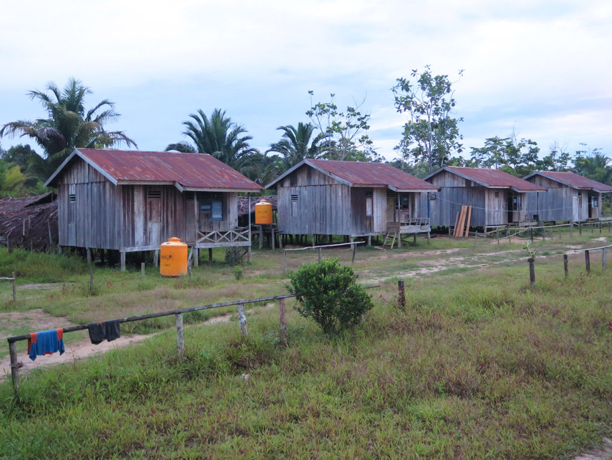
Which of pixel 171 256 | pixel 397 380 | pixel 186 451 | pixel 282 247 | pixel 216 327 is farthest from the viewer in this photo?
pixel 282 247

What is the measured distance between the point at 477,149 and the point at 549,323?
49510 millimetres

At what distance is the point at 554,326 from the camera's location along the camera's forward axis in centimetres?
880

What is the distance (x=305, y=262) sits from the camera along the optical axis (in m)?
22.0

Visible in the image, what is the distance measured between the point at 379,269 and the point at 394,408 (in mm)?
12524

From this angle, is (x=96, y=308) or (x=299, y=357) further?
(x=96, y=308)

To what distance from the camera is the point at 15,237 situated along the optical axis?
2327 cm

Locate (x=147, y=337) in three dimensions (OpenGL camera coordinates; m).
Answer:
(-2.70, -1.83, -9.42)

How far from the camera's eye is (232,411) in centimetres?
595

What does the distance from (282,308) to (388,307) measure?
2.57 m

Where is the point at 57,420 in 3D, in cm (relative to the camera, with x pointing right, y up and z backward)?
(-257, -197, -574)

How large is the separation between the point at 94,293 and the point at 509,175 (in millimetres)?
32551

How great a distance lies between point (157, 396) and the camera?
6449mm

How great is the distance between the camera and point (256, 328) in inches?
347

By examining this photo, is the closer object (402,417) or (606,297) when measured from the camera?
(402,417)

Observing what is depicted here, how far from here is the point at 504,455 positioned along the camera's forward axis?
194 inches

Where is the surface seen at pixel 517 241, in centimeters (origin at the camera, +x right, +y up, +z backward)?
(1111, -63, -2914)

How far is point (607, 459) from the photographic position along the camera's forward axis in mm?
4848

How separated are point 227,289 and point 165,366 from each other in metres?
6.94

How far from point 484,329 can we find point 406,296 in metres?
2.29

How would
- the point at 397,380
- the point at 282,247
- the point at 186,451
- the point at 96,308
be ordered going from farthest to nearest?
the point at 282,247 → the point at 96,308 → the point at 397,380 → the point at 186,451

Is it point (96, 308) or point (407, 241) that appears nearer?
point (96, 308)

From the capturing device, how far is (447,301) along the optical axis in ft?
35.0
